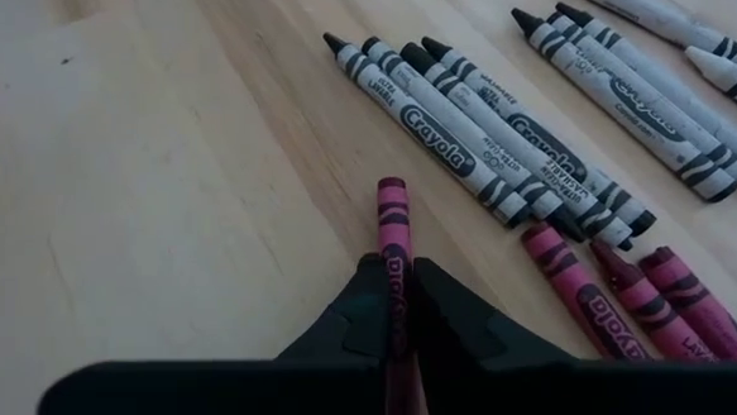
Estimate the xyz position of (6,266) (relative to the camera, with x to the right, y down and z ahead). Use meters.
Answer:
(-0.093, 0.015, 0.104)

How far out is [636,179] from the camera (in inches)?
4.81

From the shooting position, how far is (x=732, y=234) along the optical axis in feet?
0.38

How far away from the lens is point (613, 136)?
12.8 cm

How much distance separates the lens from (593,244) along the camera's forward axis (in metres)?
0.11

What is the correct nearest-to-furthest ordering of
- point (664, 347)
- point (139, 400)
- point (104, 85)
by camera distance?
point (139, 400) → point (664, 347) → point (104, 85)

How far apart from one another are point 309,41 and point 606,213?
0.10 meters

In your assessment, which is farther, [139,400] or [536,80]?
[536,80]

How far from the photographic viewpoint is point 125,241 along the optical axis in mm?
108

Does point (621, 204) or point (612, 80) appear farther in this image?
point (612, 80)

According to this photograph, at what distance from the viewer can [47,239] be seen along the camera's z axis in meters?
0.11

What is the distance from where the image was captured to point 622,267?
4.16 inches

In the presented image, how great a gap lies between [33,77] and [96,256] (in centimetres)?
6.6

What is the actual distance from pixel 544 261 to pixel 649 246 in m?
0.03

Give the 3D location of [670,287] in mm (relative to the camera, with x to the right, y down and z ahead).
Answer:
(76, 20, 105)

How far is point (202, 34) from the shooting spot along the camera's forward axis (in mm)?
135

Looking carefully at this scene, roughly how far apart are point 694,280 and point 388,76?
9.8cm

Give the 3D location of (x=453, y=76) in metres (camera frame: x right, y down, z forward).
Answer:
(0.026, -0.040, 0.125)

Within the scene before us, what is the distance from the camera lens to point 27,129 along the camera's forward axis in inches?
4.69

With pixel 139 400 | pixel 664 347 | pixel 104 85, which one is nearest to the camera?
pixel 139 400

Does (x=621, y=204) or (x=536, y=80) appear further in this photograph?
(x=536, y=80)

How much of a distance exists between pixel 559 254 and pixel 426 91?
5.8 centimetres

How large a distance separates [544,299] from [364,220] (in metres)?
0.05
